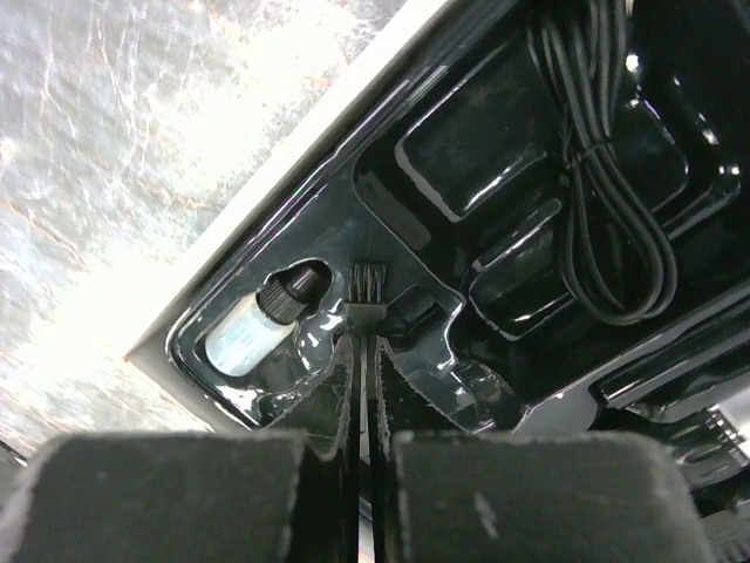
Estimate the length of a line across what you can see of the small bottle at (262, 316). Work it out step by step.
Real span ≈ 2.0 cm
Edges: (243, 297), (284, 338)
Span in the image = √((284 − 243)² + (338 − 297)²) = 58 px
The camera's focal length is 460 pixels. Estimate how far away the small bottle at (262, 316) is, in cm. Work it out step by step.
Depth = focal length × real span / span in the image = 460 × 2.0 / 58 = 15.9 cm
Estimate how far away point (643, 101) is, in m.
0.15
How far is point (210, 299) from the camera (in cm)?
15.2
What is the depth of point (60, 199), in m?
0.21
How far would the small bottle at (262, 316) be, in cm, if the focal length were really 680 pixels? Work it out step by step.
Depth = focal length × real span / span in the image = 680 × 2.0 / 58 = 23.4 cm
